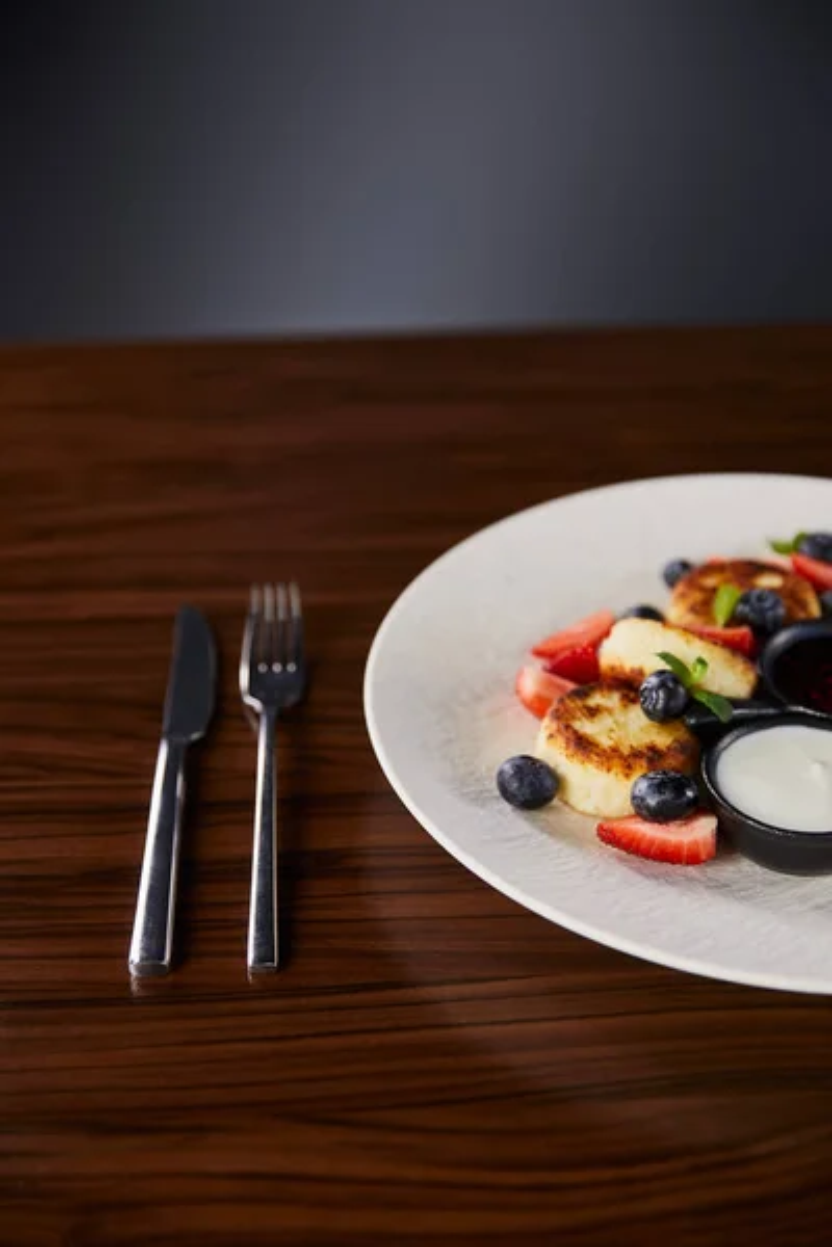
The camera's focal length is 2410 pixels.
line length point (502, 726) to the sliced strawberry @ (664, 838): 0.093 m
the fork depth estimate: 0.862 m
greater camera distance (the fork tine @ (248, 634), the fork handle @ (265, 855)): the fork tine
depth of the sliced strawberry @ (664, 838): 0.777 m
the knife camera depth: 0.815 m
